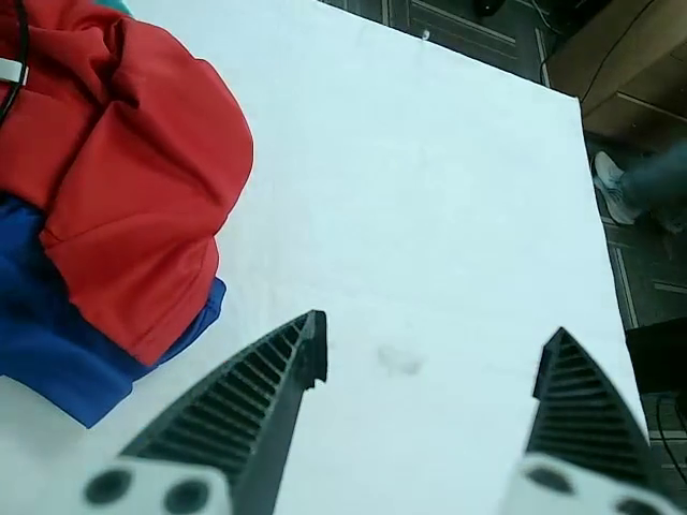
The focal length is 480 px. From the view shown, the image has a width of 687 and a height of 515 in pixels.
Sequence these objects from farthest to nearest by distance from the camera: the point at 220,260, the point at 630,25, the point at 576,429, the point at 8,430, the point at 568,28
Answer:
the point at 568,28
the point at 630,25
the point at 220,260
the point at 8,430
the point at 576,429

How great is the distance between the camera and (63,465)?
0.27m

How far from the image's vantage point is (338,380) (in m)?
0.35

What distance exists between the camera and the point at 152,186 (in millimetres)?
254

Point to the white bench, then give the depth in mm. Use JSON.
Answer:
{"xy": [429, 182], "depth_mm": 450}

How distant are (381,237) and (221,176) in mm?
169

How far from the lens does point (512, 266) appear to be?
45.4 cm

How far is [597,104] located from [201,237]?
1.79 m

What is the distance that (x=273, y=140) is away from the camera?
0.40m

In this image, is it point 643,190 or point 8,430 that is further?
point 643,190

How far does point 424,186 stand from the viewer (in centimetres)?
44.6

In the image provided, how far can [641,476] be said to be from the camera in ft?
0.26

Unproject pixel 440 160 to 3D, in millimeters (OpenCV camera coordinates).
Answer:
(83, -94, 465)

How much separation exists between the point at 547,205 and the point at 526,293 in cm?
10.9

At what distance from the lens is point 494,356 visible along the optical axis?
1.350ft

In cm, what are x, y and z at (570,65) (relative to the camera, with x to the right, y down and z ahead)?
(80.8, -71.7, 181.5)

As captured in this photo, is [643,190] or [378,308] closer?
[378,308]

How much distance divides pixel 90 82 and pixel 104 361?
0.15 meters
